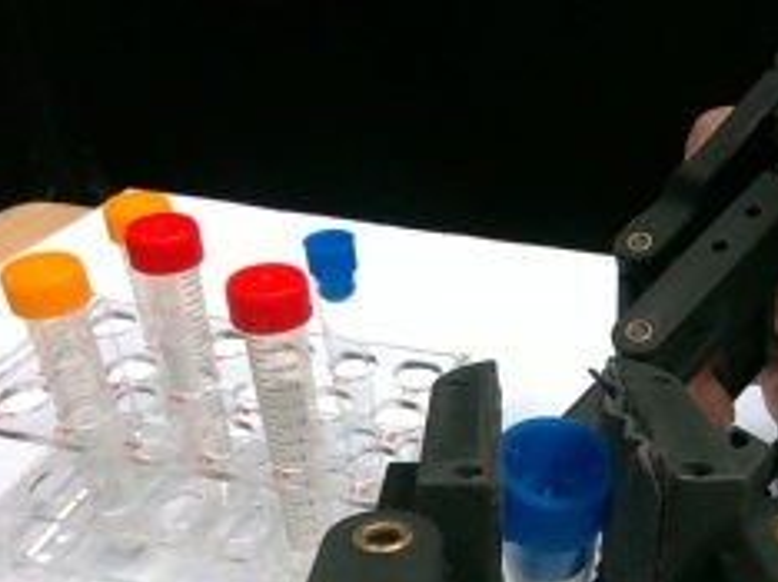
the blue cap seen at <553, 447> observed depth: 9 cm
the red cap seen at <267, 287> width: 2 cm
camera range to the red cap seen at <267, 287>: 18 cm
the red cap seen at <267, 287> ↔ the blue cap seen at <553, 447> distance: 11 cm
